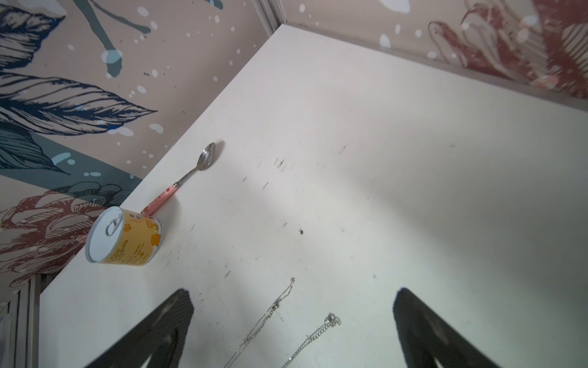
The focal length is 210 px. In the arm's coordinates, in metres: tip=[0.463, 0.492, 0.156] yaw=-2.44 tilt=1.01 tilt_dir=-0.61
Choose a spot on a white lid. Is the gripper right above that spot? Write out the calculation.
White lid: at (101, 243)
Going straight down, the gripper lands at: (344, 300)
Gap right in the picture ≈ -0.321 m
Gap up in the picture ≈ 0.065 m
Picture right, in the arm's axes = (cos(yaw), sin(yaw)) = (cos(-2.44), sin(-2.44)) = (-0.764, -0.645)
Picture up, in the arm's axes = (-sin(yaw), cos(yaw)) = (0.645, -0.764)
Move = gap right × picture right + gap up × picture up = -0.321 × (-0.764, -0.645) + 0.065 × (0.645, -0.764) = (0.287, 0.157) m
Target = tip + move = (0.463, 0.492) + (0.287, 0.157) = (0.750, 0.649) m
Distance to move = √(0.287² + 0.157²) = 0.327 m
Lined up (within 0.02 m)? 0.327 ≥ 0.02, so no
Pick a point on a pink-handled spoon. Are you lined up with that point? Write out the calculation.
Pink-handled spoon: at (205, 160)
Going straight down, the gripper lands at: (344, 300)
Gap right in the picture ≈ -0.212 m
Gap up in the picture ≈ 0.197 m
Picture right, in the arm's axes = (cos(yaw), sin(yaw)) = (cos(-2.44), sin(-2.44)) = (-0.764, -0.645)
Picture up, in the arm's axes = (-sin(yaw), cos(yaw)) = (0.645, -0.764)
Move = gap right × picture right + gap up × picture up = -0.212 × (-0.764, -0.645) + 0.197 × (0.645, -0.764) = (0.289, -0.014) m
Target = tip + move = (0.463, 0.492) + (0.289, -0.014) = (0.752, 0.478) m
Distance to move = √(0.289² + (-0.014)²) = 0.289 m
Lined up (within 0.02 m)? 0.289 ≥ 0.02, so no
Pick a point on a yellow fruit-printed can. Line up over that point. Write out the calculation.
Yellow fruit-printed can: at (123, 239)
Going straight down, the gripper lands at: (344, 300)
Gap right in the picture ≈ -0.283 m
Gap up in the picture ≈ 0.068 m
Picture right, in the arm's axes = (cos(yaw), sin(yaw)) = (cos(-2.44), sin(-2.44)) = (-0.764, -0.645)
Picture up, in the arm's axes = (-sin(yaw), cos(yaw)) = (0.645, -0.764)
Move = gap right × picture right + gap up × picture up = -0.283 × (-0.764, -0.645) + 0.068 × (0.645, -0.764) = (0.260, 0.131) m
Target = tip + move = (0.463, 0.492) + (0.260, 0.131) = (0.723, 0.623) m
Distance to move = √(0.260² + 0.131²) = 0.291 m
Lined up before moving (within 0.02 m)? 0.291 ≥ 0.02, so no
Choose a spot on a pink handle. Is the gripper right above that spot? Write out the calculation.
Pink handle: at (152, 207)
Going straight down, the gripper lands at: (344, 300)
Gap right in the picture ≈ -0.313 m
Gap up in the picture ≈ 0.131 m
Picture right, in the arm's axes = (cos(yaw), sin(yaw)) = (cos(-2.44), sin(-2.44)) = (-0.764, -0.645)
Picture up, in the arm's axes = (-sin(yaw), cos(yaw)) = (0.645, -0.764)
Move = gap right × picture right + gap up × picture up = -0.313 × (-0.764, -0.645) + 0.131 × (0.645, -0.764) = (0.324, 0.102) m
Target = tip + move = (0.463, 0.492) + (0.324, 0.102) = (0.787, 0.594) m
Distance to move = √(0.324² + 0.102²) = 0.340 m
Lined up (within 0.02 m)? 0.340 ≥ 0.02, so no
